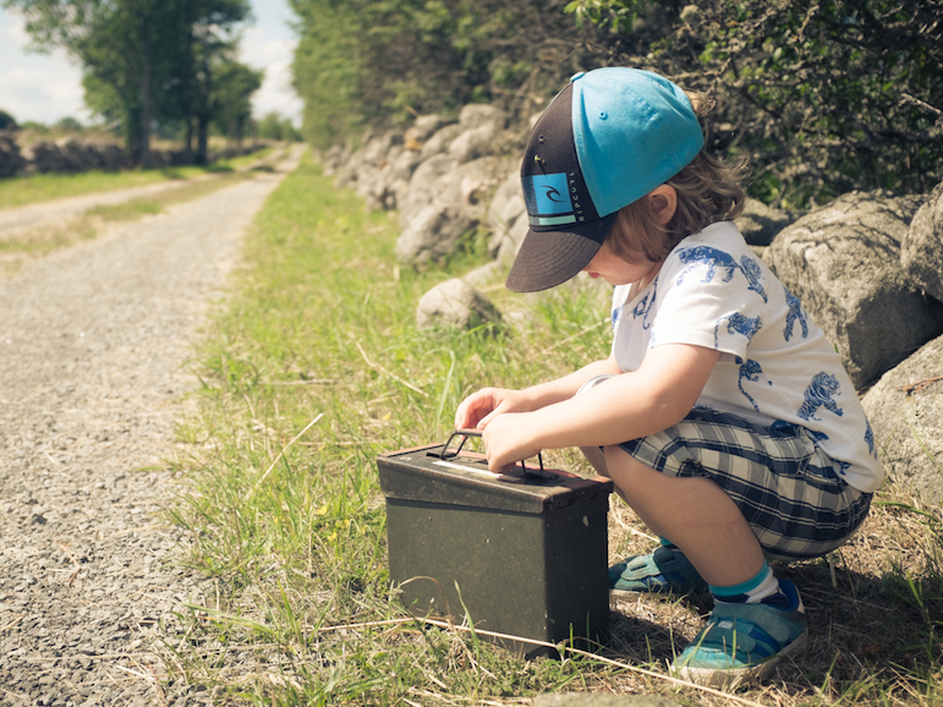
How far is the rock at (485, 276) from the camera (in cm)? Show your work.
Endpoints: (465, 282), (502, 266)
Physical size: about 24.7 cm
Size in pixels = sqrt((502 - 465)^2 + (282 - 266)^2) = 40 px
Focal length: about 740 px
Depth = focal length * physical size / size in pixels = 740 * 24.7 / 40 = 456.9 cm
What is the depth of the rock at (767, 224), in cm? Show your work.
Endpoints: (747, 198), (791, 223)
Physical size: about 20.5 cm
Size in pixels = sqrt((791 - 747)^2 + (223 - 198)^2) = 51 px
Depth = focal length * physical size / size in pixels = 740 * 20.5 / 51 = 297.5 cm
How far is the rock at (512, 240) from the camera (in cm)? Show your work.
Endpoints: (525, 213), (501, 265)
Physical size: about 36.2 cm
Size in pixels = sqrt((525 - 501)^2 + (265 - 213)^2) = 57 px
Depth = focal length * physical size / size in pixels = 740 * 36.2 / 57 = 470.0 cm
